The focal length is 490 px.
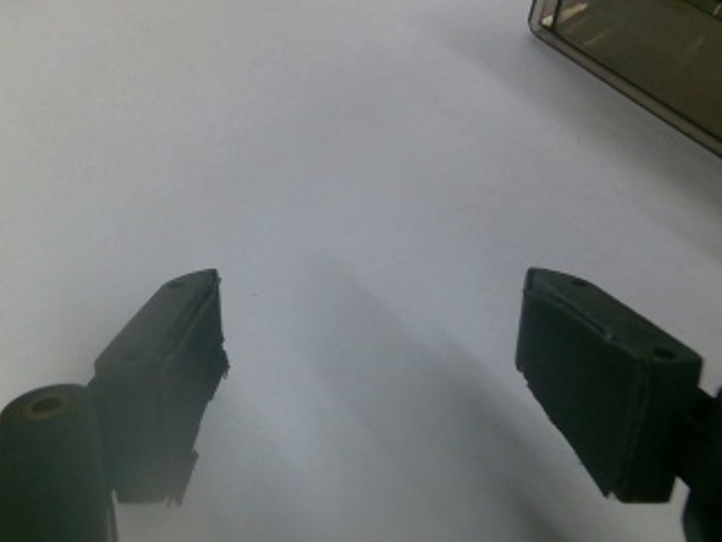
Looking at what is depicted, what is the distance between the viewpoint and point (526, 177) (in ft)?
0.528

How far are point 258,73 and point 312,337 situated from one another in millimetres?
117

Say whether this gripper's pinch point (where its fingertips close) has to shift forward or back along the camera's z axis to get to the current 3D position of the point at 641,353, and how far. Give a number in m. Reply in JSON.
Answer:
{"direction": "back", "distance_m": 0.042}

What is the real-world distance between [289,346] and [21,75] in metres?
0.191

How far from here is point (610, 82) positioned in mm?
173

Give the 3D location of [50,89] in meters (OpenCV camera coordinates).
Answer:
(-0.138, -0.081, 0.207)

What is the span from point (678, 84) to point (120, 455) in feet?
0.576

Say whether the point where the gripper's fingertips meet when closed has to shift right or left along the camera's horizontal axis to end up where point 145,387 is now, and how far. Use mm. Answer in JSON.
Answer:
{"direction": "left", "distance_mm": 31}

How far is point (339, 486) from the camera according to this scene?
124mm

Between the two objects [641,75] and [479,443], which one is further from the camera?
[641,75]

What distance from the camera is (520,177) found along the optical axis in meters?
0.161

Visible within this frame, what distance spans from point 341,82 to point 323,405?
0.123 meters

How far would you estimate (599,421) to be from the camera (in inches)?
3.06

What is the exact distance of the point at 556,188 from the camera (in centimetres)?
15.8

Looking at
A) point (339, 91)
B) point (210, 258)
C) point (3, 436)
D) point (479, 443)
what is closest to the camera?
point (3, 436)

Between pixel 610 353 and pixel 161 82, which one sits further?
pixel 161 82

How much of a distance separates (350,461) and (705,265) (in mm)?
111

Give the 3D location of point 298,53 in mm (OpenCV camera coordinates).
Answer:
(-26, -90, 200)

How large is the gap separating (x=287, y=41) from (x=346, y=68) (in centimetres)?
3.2

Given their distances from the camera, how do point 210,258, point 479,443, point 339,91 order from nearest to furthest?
1. point 479,443
2. point 210,258
3. point 339,91

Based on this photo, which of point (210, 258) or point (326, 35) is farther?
point (326, 35)

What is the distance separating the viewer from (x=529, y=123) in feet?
0.559

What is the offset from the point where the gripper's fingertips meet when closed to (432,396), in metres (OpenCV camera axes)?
(0.018, 0.025, 0.019)

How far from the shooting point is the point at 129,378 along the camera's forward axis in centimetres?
6.6

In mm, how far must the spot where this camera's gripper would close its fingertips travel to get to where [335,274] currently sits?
41

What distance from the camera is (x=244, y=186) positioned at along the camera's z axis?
0.171m

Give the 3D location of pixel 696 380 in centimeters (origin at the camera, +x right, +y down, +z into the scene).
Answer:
(4.5, 1.5, 6.9)
